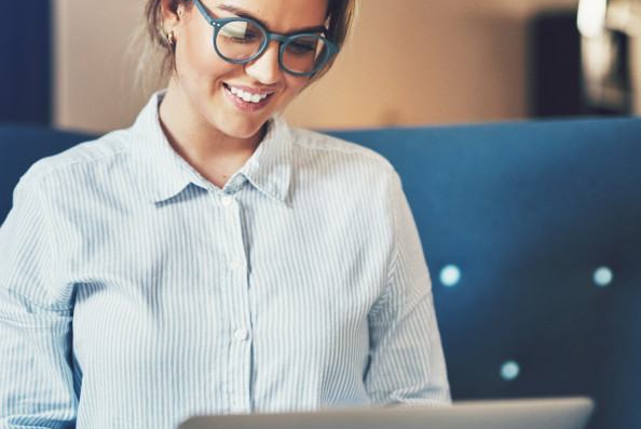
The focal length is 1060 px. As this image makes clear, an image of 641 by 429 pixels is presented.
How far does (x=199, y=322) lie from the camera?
1.08 metres

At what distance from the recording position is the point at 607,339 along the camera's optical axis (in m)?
1.42

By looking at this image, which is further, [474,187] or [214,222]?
[474,187]

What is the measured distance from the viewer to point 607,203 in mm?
1444

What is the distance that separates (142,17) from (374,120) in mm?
890

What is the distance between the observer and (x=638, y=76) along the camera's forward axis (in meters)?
3.18

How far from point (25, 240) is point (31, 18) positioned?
3.76 ft

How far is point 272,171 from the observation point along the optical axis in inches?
46.2

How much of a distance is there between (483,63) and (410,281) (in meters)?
1.78

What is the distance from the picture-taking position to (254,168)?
1154 millimetres

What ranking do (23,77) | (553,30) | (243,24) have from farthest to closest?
(553,30) > (23,77) > (243,24)

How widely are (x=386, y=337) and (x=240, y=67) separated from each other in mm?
345

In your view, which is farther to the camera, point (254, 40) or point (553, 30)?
point (553, 30)

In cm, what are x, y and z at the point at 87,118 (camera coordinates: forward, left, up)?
(214, 47, 19)

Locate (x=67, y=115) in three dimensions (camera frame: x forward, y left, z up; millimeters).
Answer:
(2172, 520, 205)

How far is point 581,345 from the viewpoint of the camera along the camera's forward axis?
56.2 inches

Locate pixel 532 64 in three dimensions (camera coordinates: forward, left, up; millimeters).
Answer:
(2905, -561, 397)

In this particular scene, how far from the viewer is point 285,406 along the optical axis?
3.55 feet

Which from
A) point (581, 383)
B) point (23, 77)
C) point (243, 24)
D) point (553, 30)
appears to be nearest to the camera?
point (243, 24)

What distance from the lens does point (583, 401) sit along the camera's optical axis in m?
0.83

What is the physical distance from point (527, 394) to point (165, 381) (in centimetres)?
58

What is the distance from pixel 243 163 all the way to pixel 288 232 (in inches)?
4.1

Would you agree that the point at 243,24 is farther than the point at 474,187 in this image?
No
